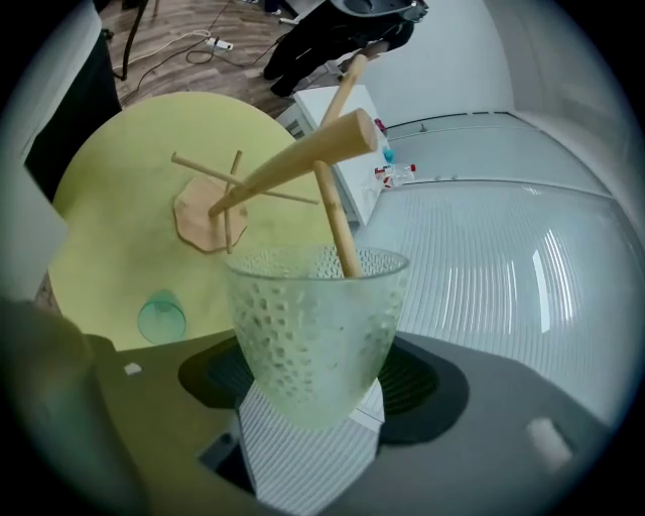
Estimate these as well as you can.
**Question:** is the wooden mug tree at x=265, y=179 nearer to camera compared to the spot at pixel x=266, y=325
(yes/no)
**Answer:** No

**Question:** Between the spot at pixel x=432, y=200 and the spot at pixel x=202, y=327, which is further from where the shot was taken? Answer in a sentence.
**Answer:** Depth comparison of the spot at pixel x=202, y=327 and the spot at pixel x=432, y=200: the farther is the spot at pixel x=432, y=200.

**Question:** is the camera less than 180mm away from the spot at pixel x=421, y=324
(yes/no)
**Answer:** No

